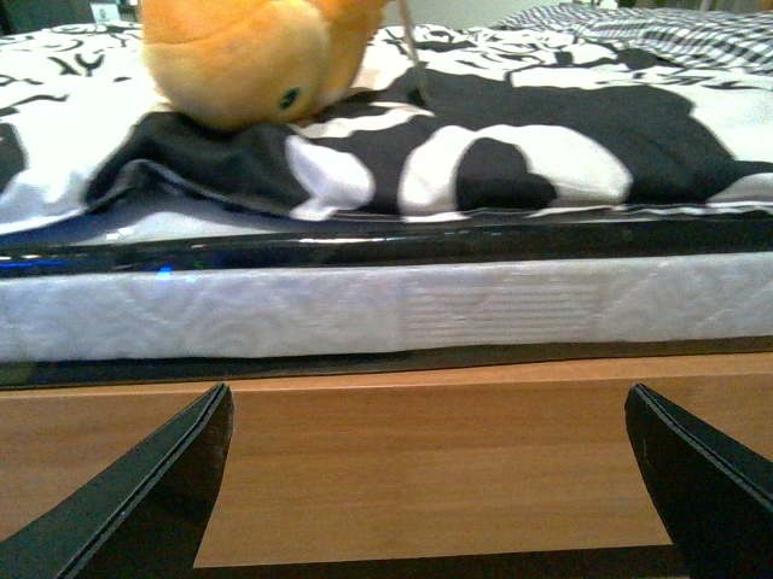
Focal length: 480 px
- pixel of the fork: Not in view
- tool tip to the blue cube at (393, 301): Blue cube not visible
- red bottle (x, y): Red bottle not found
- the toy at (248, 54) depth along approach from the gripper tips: 21.2 centimetres
